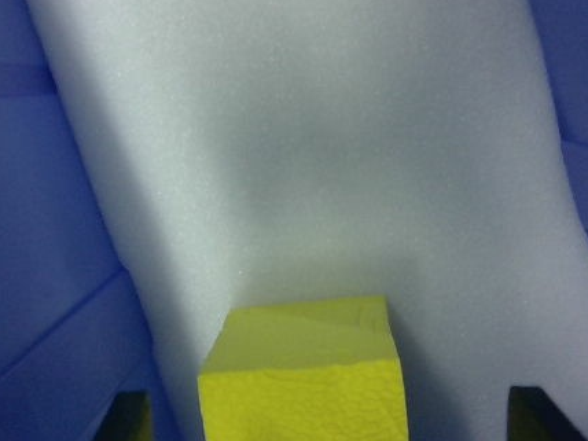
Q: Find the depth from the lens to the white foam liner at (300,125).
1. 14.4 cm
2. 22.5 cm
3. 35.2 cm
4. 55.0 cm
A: 2
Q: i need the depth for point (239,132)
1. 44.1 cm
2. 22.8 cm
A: 2
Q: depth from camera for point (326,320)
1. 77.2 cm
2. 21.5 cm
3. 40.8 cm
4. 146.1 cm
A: 2
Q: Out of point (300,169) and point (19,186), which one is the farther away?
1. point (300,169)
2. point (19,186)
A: 1
